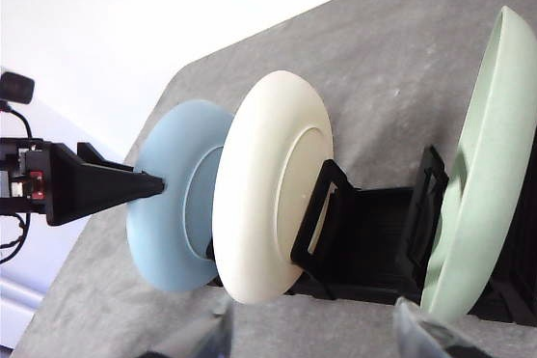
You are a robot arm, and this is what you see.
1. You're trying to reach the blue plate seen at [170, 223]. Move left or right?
left
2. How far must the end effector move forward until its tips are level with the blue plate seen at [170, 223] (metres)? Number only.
0.248
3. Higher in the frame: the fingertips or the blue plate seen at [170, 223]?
the blue plate seen at [170, 223]
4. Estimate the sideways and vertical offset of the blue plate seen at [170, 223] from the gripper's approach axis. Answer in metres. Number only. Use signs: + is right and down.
-0.129, 0.065
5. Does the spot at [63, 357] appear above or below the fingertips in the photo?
below
